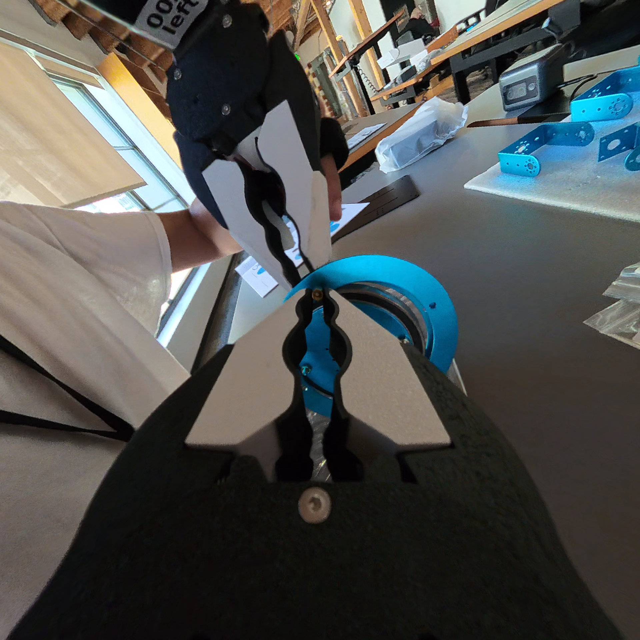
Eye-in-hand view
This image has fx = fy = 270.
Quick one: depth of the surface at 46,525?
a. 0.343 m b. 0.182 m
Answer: b
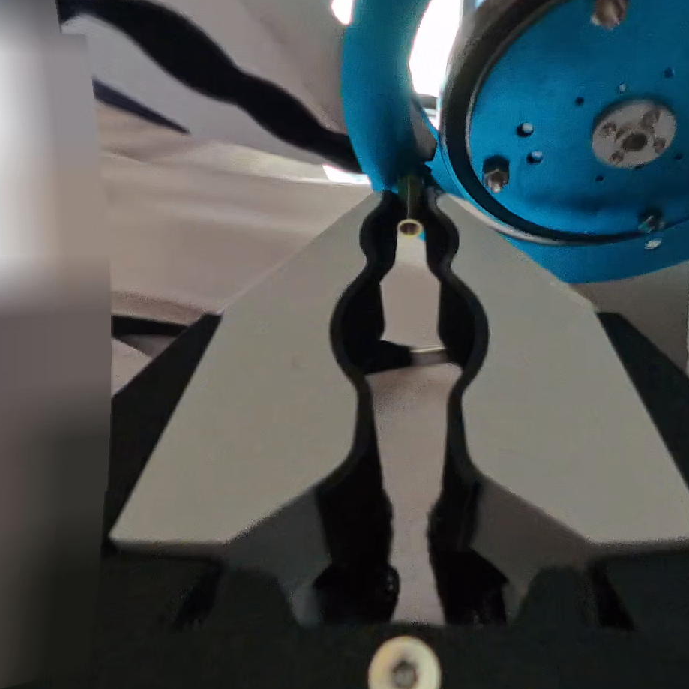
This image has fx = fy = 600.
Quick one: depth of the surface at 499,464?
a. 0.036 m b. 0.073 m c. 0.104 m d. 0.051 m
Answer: b
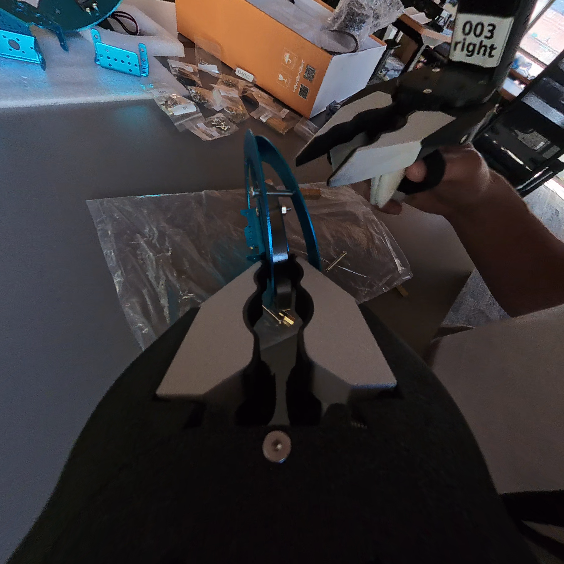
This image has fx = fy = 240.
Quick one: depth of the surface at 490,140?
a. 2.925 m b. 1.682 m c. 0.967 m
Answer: b
